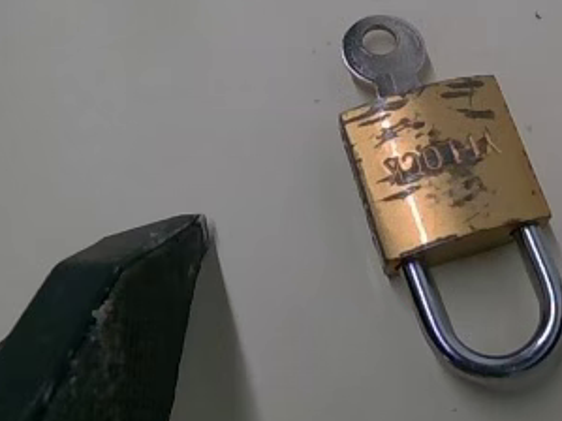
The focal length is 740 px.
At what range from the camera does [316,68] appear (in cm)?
11.6

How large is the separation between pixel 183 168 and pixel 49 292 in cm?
4.0

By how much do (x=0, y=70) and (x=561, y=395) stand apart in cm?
9.7

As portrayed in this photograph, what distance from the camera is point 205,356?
0.334ft

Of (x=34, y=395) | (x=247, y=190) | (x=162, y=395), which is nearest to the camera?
(x=34, y=395)

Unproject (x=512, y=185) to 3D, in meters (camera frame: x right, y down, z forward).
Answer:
(0.031, -0.003, 0.096)

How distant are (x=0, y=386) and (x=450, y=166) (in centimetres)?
5.9

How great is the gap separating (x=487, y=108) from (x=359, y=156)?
1.9 cm

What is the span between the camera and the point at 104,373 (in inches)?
2.87

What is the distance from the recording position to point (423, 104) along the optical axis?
0.101 metres

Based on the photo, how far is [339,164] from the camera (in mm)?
109

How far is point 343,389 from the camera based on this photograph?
0.098 m

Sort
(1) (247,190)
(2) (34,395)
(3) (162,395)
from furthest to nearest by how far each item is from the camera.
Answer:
(1) (247,190) → (3) (162,395) → (2) (34,395)

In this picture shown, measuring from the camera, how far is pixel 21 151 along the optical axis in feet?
0.381

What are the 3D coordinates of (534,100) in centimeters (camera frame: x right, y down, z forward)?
(3.9, -1.7, 11.0)

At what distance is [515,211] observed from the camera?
9.4 centimetres

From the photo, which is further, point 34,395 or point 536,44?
point 536,44

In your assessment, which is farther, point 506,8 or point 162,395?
point 506,8

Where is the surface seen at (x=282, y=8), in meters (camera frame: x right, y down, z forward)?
(0.000, -0.033, 0.121)

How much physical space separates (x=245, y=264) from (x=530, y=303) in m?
0.040

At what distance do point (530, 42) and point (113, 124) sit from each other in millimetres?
67

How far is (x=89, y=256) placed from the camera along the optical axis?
3.24 inches
